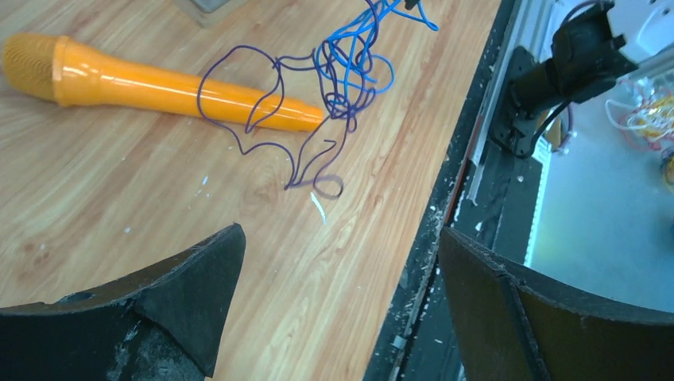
Measured from the camera, the point at x=501, y=34 is 553 millimetres away.
Out of the point at x=517, y=67 and the point at x=375, y=313, the one further from the camera is the point at x=517, y=67.
From where the picture was taken, the point at x=627, y=286 is about 514 millimetres away.
Of the point at x=371, y=106 and the point at x=485, y=77, the one with the larger depth is the point at x=485, y=77.
The point at x=367, y=359 lies at roughly 319 millimetres from the camera.
